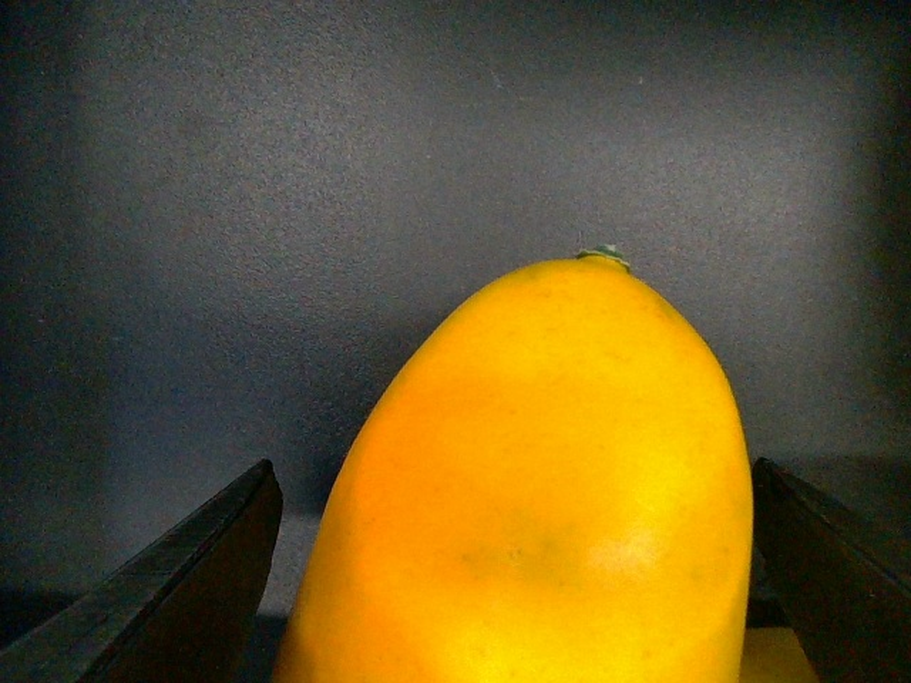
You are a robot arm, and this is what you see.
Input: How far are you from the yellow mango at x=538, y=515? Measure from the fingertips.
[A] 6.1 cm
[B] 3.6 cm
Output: [B] 3.6 cm
